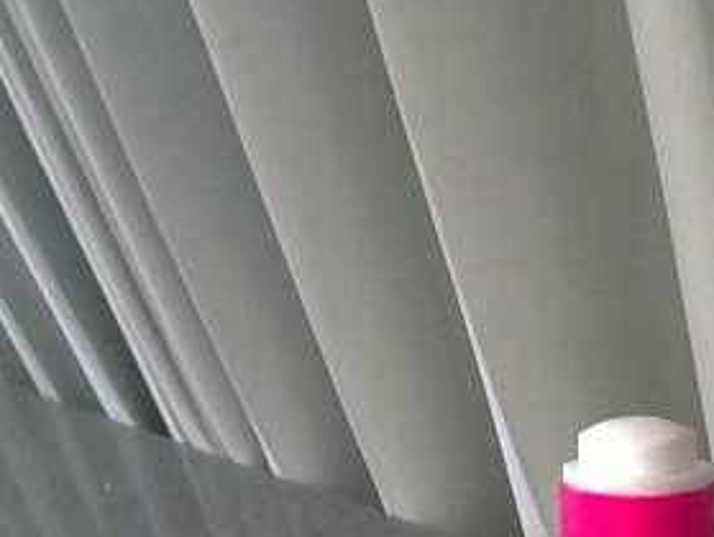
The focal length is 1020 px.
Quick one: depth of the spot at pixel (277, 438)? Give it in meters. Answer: 0.800
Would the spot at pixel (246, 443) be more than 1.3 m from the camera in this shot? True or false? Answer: false
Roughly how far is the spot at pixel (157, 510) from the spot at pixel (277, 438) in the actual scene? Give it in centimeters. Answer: 13.9
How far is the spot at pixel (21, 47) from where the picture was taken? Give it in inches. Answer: 31.3
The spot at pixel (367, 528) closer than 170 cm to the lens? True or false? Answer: true
